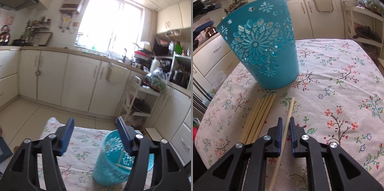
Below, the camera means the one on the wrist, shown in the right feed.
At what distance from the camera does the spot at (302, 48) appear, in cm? 27.0 cm from the camera.
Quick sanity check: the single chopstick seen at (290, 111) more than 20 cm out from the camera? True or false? false
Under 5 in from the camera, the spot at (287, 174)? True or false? true
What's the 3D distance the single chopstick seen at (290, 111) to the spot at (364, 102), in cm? About 12.5 cm, straight-line.
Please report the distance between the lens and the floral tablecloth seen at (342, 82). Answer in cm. Maybe 14.6 cm.
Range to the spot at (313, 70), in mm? Somewhere near 188 mm.
